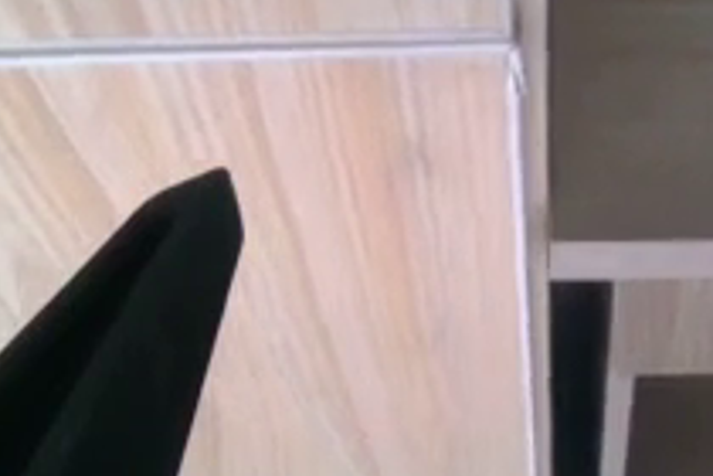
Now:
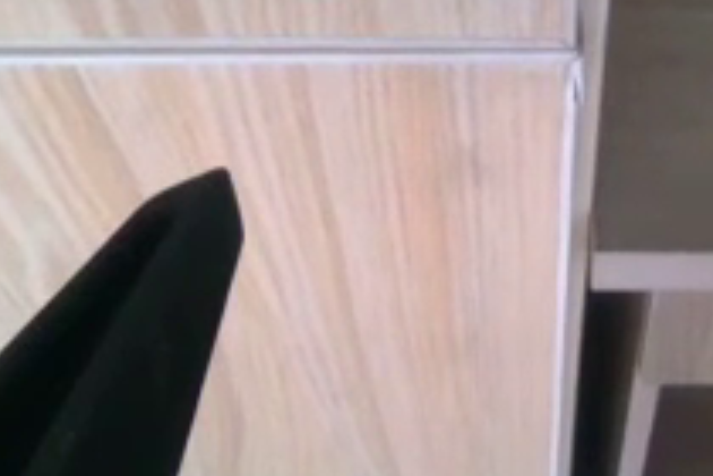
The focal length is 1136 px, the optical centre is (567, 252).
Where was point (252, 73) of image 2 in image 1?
[199, 70]
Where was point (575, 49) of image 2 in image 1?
[512, 39]
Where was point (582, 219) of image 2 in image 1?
[537, 209]
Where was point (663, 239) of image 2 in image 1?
[623, 228]
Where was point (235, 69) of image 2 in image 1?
[182, 67]
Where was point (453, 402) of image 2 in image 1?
[425, 396]
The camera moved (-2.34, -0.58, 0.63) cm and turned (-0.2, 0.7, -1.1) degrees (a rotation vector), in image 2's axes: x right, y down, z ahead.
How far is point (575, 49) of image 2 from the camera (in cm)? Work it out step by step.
In image 1: (512, 39)
Lens distortion: small
Without the rotation = (512, 39) rotated by (0.2, -0.7, 1.1) degrees = (502, 34)
Parallax in x = 502 - 575 = -73 px
Pixels from centre = 502 - 567 = -65 px
Depth = (focal length × move right - pixels from centre × move ahead) / parallax = (1136 × (-2.34) - (-65) × 0.63) / (-73) = (-2658.24 - (-40.95)) / (-73) = -2617.29 / (-73) = 35.9 cm
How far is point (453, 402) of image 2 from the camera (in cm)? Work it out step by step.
In image 1: (425, 396)
Lens distortion: small
Without the rotation = (425, 396) rotated by (0.2, -0.7, 1.1) degrees = (408, 389)
Parallax in x = 408 - 453 = -45 px
Pixels from centre = 408 - 567 = -159 px
Depth = (focal length × move right - pixels from centre × move ahead) / parallax = (1136 × (-2.34) - (-159) × 0.63) / (-45) = (-2658.24 - (-100.17)) / (-45) = -2558.07 / (-45) = 56.8 cm
